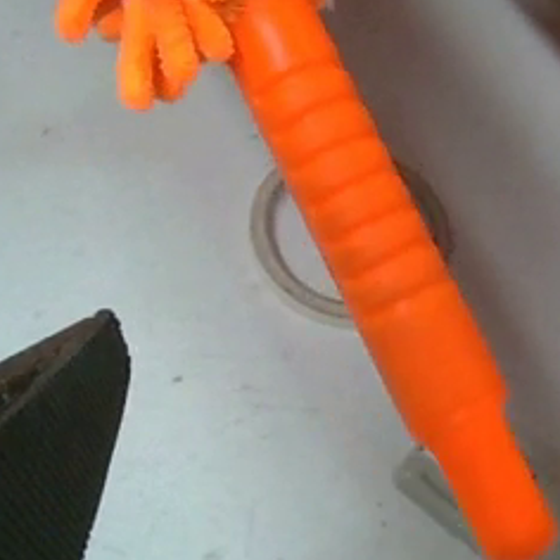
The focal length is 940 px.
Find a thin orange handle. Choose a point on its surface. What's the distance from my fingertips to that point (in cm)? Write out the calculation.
Where the fingertips would meet: at (407, 343), depth ≈ 14.9 cm
Thin orange handle: at (428, 347), depth ≈ 20.1 cm
Ahead = object depth - fingertip depth = 20.1 - 14.9 = 5.2 cm
Right of the fingertips ≈ 0.4 cm
Down from the fingertips ≈ 0.7 cm
Distance = √(ahead² + right² + down²) = √(5.2² + 0.4² + 0.7²) = 5.3 cm
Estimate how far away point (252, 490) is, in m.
0.371
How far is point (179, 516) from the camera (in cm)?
35.9
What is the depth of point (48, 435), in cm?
11.9
